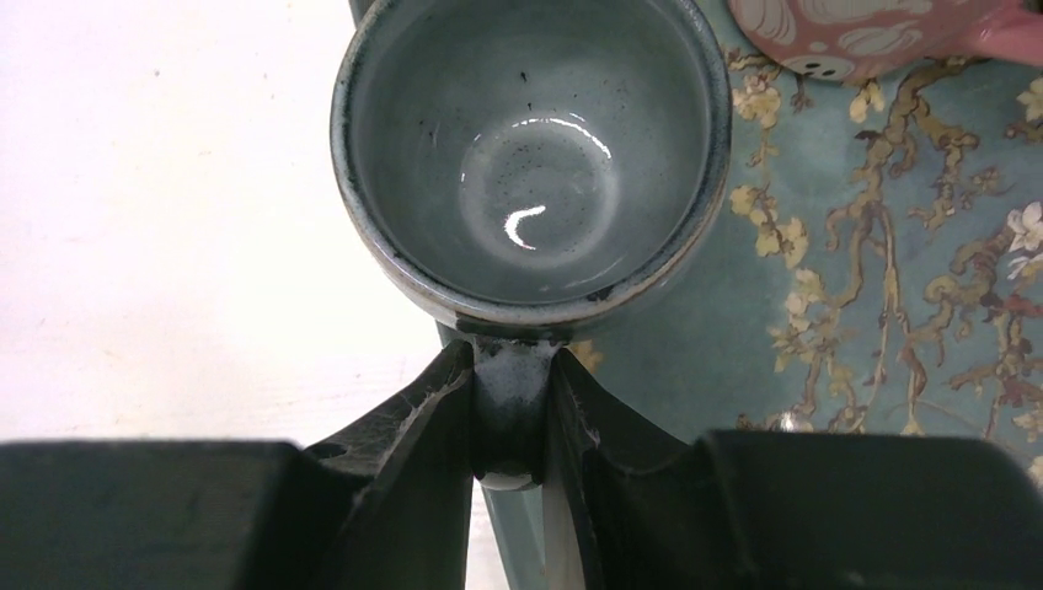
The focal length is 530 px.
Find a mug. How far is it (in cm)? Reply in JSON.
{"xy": [530, 122], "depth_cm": 13.6}
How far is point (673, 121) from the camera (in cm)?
12.0
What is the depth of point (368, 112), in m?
0.111
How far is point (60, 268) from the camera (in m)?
0.207
